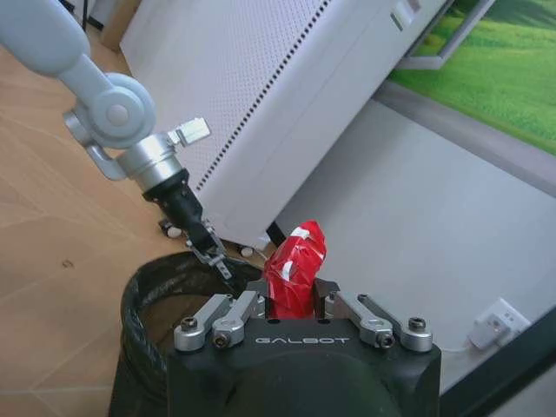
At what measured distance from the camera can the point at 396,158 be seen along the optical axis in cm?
114.0

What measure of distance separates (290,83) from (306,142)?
181 millimetres

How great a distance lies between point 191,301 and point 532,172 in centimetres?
87.6

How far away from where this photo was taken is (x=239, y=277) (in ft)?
1.631

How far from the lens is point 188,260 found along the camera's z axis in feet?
1.566

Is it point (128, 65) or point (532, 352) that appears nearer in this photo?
point (532, 352)

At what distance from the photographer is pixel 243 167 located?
914 mm

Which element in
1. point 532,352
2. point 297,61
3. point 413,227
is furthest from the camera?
point 413,227

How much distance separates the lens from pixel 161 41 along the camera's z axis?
173.5 centimetres

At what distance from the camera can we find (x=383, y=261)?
1062 millimetres

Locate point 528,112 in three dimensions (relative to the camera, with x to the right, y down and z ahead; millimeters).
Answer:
(679, -262, 894)

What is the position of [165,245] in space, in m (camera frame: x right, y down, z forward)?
(-0.295, 0.094, 0.930)

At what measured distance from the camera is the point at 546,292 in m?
0.758

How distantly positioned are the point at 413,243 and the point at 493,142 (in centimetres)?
35.5

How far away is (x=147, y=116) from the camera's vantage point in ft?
1.383

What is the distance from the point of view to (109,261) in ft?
2.435

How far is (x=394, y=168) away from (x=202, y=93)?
0.672 metres

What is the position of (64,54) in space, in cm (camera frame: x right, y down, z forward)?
(-22.0, -16.6, 35.6)

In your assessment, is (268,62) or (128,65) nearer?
(268,62)

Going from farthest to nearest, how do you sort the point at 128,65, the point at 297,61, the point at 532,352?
the point at 128,65 > the point at 297,61 > the point at 532,352

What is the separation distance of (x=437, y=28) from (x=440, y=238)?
75.1 cm

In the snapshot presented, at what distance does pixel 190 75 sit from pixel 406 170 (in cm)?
80.6

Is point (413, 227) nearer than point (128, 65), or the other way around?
point (413, 227)
